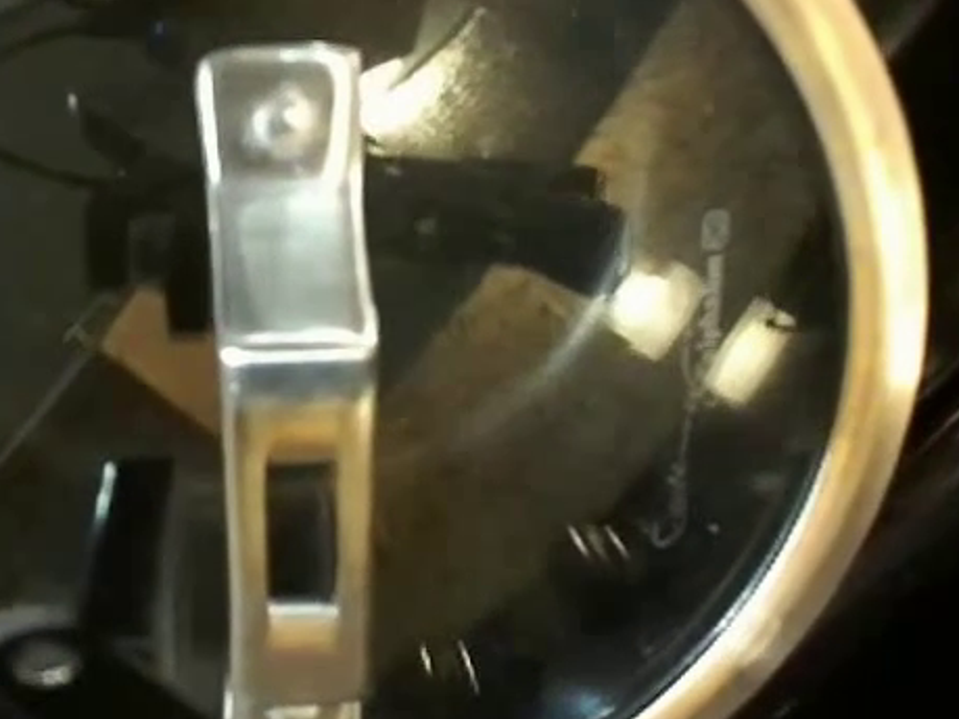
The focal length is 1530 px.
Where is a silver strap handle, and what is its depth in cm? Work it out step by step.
Location: (272, 88)
Endpoints: (220, 394), (375, 387)
Size in pixels = sqrt((375 - 220)^2 + (394 - 387)^2) = 155 px
True size ≈ 1.8 cm
Distance from the camera = focal length * true size / size in pixels = 1530 * 1.8 / 155 = 17.8 cm
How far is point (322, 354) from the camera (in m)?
0.17
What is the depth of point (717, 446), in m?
0.24
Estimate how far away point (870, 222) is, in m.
0.22
